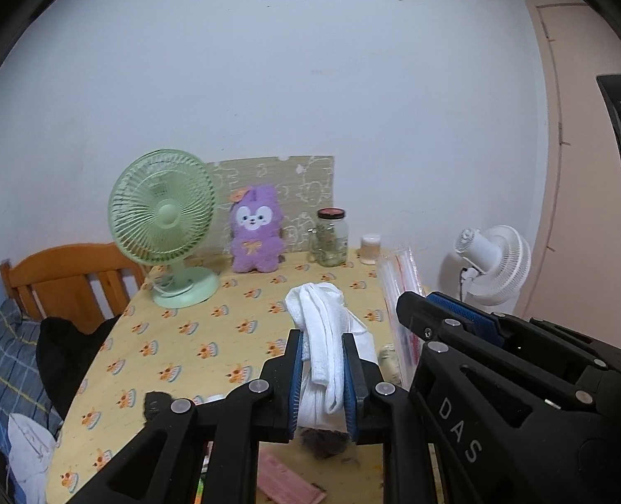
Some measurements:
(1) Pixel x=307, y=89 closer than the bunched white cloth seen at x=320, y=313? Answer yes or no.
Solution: No
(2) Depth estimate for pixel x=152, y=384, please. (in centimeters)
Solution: Approximately 29.6 cm.
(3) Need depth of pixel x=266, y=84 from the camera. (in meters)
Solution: It's about 0.577 m away.
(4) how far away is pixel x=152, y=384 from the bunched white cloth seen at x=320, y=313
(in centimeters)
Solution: It comes to 35.5 cm.
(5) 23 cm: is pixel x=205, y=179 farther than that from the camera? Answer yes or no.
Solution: Yes
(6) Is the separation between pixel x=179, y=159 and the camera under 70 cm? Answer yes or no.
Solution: Yes
